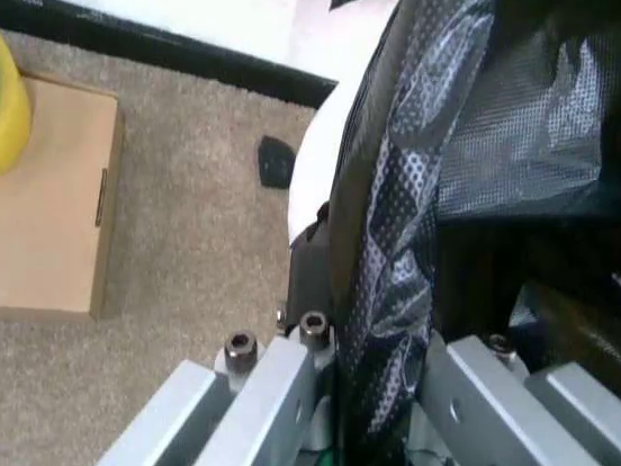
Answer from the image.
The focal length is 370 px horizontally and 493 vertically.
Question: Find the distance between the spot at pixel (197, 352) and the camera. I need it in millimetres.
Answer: 438 millimetres

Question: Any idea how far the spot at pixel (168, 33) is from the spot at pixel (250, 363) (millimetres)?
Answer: 471 millimetres

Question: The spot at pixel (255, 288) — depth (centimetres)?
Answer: 48.5 centimetres

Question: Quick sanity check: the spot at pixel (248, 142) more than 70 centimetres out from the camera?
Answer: no

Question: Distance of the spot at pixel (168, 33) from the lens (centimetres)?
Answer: 47.2 centimetres

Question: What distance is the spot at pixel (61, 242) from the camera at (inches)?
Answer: 14.2 inches

